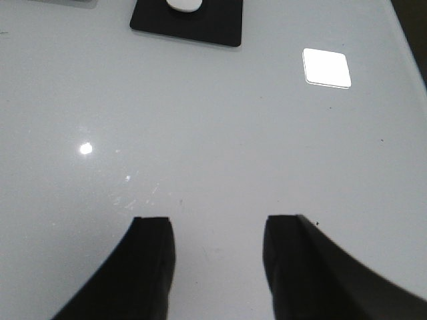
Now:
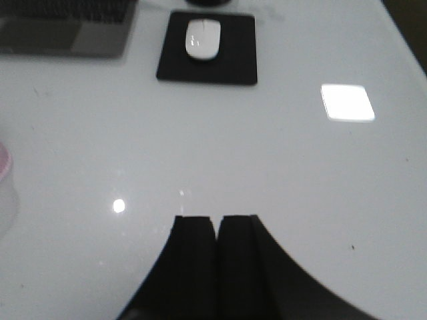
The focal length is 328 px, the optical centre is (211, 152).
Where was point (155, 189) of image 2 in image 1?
[125, 151]
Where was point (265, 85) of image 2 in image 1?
[249, 45]
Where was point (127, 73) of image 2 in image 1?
[97, 18]
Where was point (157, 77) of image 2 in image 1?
[131, 25]
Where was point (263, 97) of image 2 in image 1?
[243, 58]
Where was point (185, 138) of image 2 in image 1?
[159, 97]
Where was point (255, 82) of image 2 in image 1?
[239, 42]
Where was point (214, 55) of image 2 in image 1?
[197, 8]
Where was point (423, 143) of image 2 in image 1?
[397, 118]
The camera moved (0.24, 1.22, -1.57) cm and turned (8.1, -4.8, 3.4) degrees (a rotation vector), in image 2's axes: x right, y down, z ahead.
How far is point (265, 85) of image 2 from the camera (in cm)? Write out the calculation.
In image 1: (249, 45)
Lens distortion: small
With the camera's turn undone = (249, 45) rotated by (-8.1, 4.8, -3.4) degrees = (270, 91)
Disparity in y = 91 − 85 = 6 px, too small to triangulate
Depth ≈ 53.5 cm
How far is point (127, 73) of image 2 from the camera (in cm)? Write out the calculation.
In image 1: (97, 18)
Lens distortion: small
With the camera's turn undone = (97, 18) rotated by (-8.1, 4.8, -3.4) degrees = (125, 78)
Disparity in y = 78 − 73 = 5 px, too small to triangulate
Depth ≈ 54.2 cm
